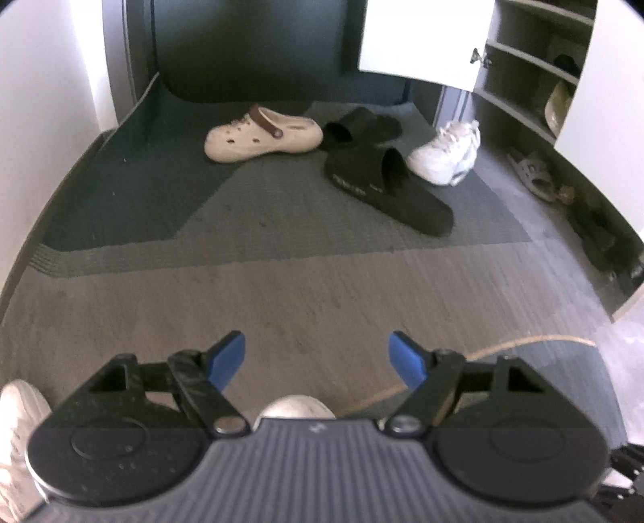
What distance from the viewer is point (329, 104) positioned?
0.864 metres

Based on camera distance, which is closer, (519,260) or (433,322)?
(433,322)

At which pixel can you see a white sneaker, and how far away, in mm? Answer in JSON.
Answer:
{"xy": [446, 154], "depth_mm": 563}

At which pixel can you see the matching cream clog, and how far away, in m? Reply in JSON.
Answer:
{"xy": [261, 134], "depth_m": 0.567}

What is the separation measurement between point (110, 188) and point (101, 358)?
398mm

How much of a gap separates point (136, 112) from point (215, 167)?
33.7 cm

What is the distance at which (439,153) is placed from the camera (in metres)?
0.562

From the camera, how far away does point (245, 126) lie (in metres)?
0.561

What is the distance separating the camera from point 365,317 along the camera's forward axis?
1.206 ft

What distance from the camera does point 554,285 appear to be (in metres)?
0.436

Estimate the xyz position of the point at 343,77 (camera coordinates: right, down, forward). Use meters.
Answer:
(0.080, -0.614, 0.836)

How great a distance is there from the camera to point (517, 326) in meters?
0.371

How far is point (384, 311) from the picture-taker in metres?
0.376

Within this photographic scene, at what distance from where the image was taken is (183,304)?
35.8 centimetres

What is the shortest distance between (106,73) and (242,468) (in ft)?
2.890

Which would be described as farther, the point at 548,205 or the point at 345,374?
the point at 548,205

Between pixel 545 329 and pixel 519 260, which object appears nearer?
pixel 545 329

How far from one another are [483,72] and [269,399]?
993 mm

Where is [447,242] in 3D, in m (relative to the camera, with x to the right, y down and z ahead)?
(0.218, -0.039, 0.473)

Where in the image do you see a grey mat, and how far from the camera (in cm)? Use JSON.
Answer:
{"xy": [282, 209], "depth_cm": 49.4}

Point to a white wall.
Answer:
(48, 81)

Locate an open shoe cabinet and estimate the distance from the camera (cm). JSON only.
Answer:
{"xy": [519, 81], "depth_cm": 67.8}
